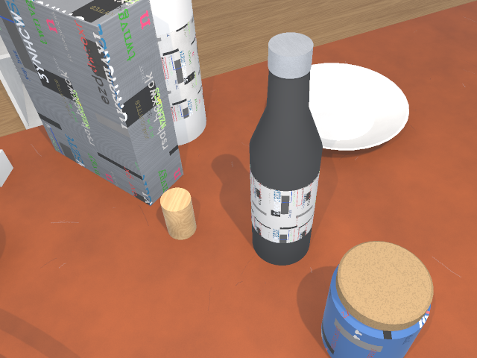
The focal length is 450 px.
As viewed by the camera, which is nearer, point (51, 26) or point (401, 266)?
point (401, 266)

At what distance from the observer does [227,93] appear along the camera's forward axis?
0.643 m

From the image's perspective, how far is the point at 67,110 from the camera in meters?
0.477

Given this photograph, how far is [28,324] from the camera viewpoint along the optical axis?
1.378 ft

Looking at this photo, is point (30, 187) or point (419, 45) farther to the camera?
point (419, 45)

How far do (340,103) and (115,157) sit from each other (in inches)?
12.22

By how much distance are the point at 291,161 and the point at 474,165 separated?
302 millimetres

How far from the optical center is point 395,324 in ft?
0.990

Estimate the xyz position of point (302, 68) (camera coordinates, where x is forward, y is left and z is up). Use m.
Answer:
(0.299, -0.043, 0.073)

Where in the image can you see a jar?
(376, 302)

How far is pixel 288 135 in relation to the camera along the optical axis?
0.334 meters

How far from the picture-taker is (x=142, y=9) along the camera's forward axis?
37.7cm

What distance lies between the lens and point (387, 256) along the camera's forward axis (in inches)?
13.16

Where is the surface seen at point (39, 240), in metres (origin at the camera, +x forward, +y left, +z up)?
(0.484, 0.214, -0.066)

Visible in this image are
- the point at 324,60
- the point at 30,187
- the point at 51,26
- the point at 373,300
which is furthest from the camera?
the point at 324,60

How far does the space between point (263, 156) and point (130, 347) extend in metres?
0.210

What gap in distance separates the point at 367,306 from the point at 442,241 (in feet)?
0.647

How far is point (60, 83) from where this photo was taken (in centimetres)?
44.5

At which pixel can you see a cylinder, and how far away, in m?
(178, 213), 0.444 m
